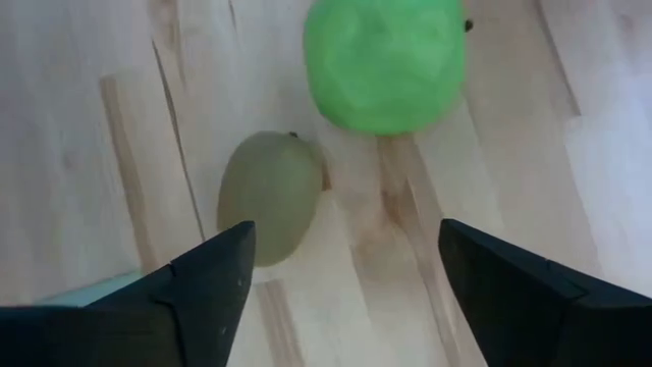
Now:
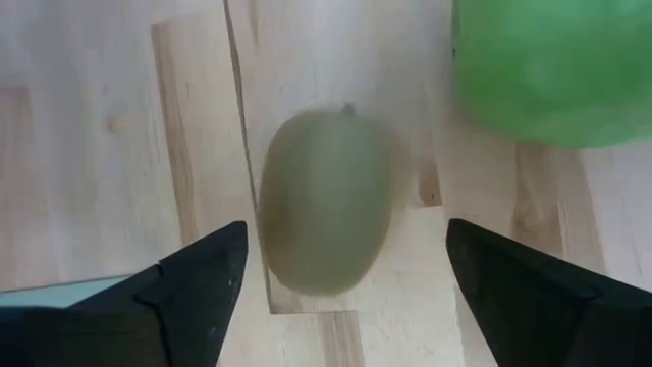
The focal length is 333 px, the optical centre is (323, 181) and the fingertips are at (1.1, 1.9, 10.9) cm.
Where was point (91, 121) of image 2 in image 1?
[49, 160]
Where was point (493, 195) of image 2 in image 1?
[366, 176]
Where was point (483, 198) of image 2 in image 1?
[360, 179]
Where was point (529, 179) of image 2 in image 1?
[387, 163]
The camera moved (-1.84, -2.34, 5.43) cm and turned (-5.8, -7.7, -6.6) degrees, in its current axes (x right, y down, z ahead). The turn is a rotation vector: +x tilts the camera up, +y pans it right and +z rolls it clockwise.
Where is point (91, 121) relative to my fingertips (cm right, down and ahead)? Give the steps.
In image 1: (49, 160)
Lens distortion: small
Corrected for the turn = (49, 160) rotated by (5.8, 7.7, 6.6) degrees = (119, 103)
Disparity in x = 119 - 91 = 28 px
Pixels from centre = 119 - 323 = -204 px
Depth = (focal length * move right - pixels from centre * move ahead) / disparity = (333 * (-1.84) - (-204) * 5.43) / 28 = (-612.72 - (-1107.72)) / 28 = 495 / 28 = 17.7 cm
Right of the camera: about -12.5 cm
Down from the camera: about -3.3 cm
From the fingertips = (right, down, depth) - fingertips = (-12.5, -3.3, 17.7) - (1.1, 1.9, 10.9) = (-13.6, -5.2, 6.8) cm
Would the fingertips close on that exact spot? no
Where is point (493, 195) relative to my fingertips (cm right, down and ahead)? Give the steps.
In image 1: (366, 176)
Lens distortion: small
Corrected for the turn = (366, 176) rotated by (5.8, 7.7, 6.6) degrees = (415, 149)
Disparity in x = 415 - 493 = -78 px
Pixels from centre = 415 - 323 = 92 px
Depth = (focal length * move right - pixels from centre * move ahead) / disparity = (333 * (-1.84) - 92 * 5.43) / (-78) = (-612.72 - 499.56) / (-78) = -1112.28 / (-78) = 14.3 cm
Right of the camera = (x - centre x) * depth / focal length = (493 - 323) * 14.3 / 333 = 7.3 cm
Down from the camera = (y - centre y) * depth / focal length = (195 - 181) * 14.3 / 333 = 0.6 cm
From the fingertips = (right, down, depth) - fingertips = (7.3, 0.6, 14.3) - (1.1, 1.9, 10.9) = (6.2, -1.3, 3.4) cm
Would the fingertips close on that exact spot? no
